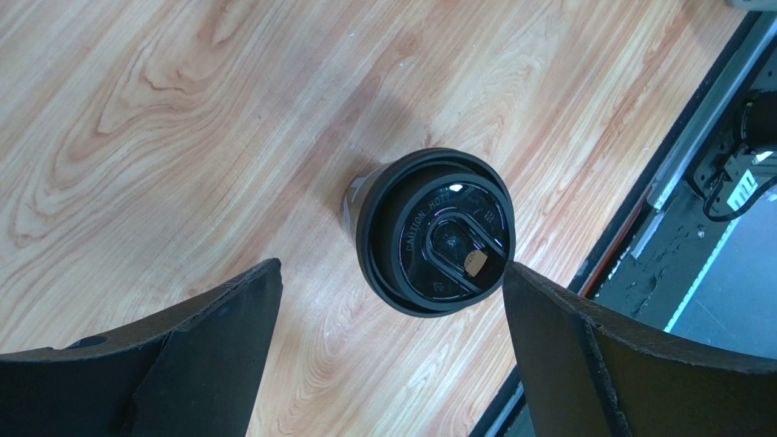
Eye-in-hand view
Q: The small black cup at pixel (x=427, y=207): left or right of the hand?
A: right
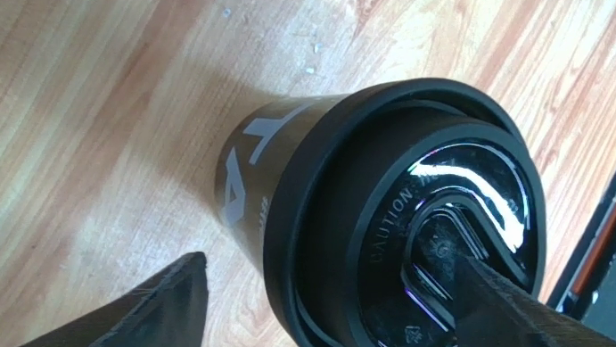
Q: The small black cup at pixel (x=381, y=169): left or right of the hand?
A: right
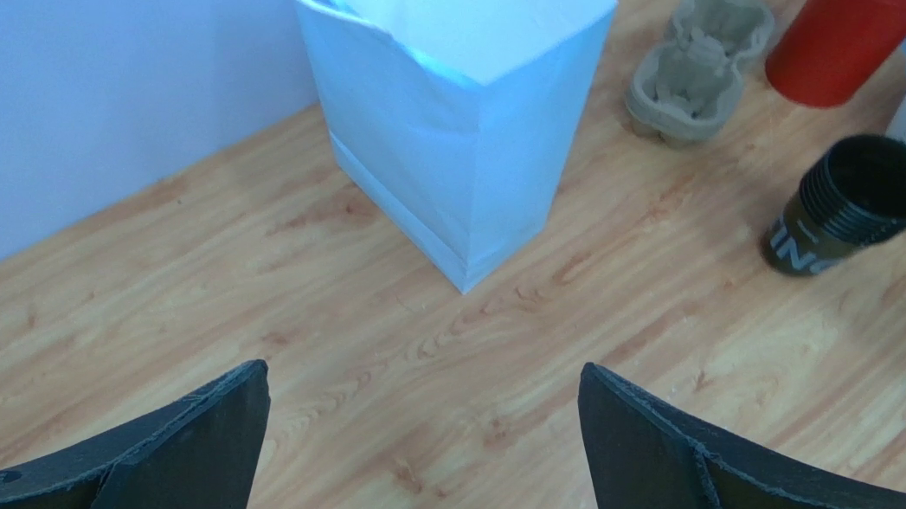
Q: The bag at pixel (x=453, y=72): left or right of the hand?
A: right
